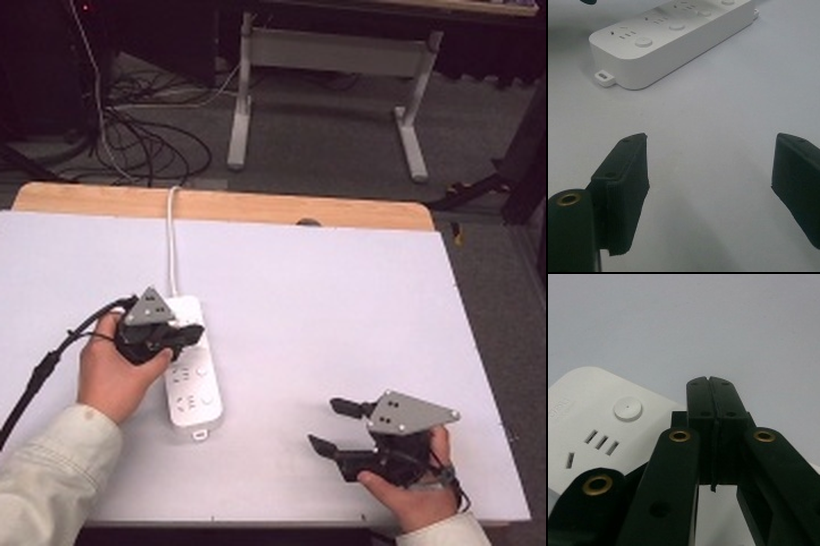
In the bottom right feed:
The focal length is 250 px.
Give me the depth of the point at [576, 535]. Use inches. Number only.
1.9
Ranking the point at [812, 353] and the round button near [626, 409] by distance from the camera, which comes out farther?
point at [812, 353]
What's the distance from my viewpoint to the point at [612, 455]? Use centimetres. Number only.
11.6
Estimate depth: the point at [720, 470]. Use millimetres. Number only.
86
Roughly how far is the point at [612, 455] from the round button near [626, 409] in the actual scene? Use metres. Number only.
0.026
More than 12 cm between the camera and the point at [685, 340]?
yes
